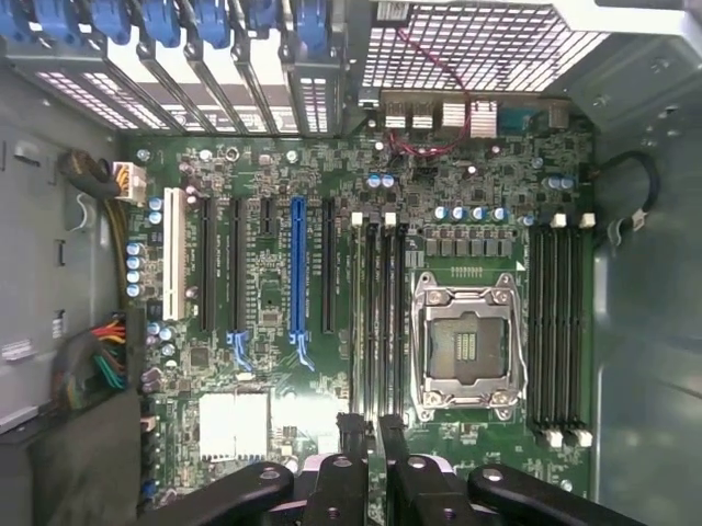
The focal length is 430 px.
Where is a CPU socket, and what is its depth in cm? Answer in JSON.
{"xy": [466, 358], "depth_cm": 30.3}
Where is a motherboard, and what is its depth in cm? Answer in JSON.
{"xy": [315, 279], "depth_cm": 30.2}
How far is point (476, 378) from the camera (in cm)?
30.4
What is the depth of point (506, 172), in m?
0.31
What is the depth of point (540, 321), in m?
0.31
